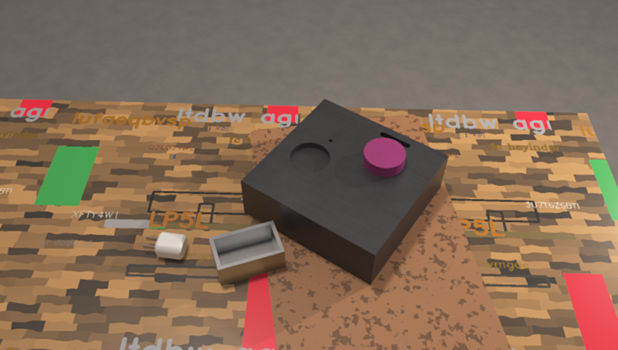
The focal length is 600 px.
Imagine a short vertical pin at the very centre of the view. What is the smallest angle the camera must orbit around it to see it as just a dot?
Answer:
42°.
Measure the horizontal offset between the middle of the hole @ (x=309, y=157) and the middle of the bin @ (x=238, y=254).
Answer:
5.6 inches.
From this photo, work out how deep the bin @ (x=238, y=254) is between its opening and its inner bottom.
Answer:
1.2 inches.
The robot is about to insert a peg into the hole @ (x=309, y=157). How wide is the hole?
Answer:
2.1 inches.
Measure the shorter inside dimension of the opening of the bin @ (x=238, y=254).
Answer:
1.6 inches.
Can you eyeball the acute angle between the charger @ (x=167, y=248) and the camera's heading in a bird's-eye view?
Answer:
82°.
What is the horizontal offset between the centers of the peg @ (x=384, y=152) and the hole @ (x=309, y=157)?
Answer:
3.8 inches.
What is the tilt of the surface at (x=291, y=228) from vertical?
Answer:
0°.
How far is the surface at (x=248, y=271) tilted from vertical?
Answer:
0°.
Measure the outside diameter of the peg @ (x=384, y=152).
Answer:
2.1 inches.
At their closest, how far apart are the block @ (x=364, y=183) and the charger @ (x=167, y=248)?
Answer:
3.4 inches.
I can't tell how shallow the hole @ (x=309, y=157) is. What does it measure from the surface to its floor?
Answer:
0.4 inches.
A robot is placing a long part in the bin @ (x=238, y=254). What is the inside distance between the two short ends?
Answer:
2.9 inches.
